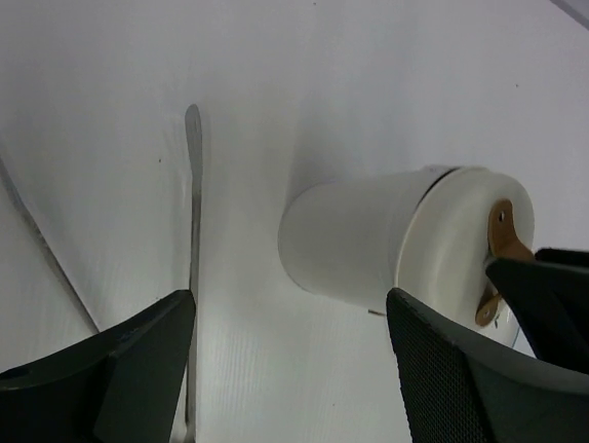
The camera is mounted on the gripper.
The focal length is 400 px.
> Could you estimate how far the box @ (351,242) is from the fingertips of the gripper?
About 0.129 meters from the box @ (351,242).
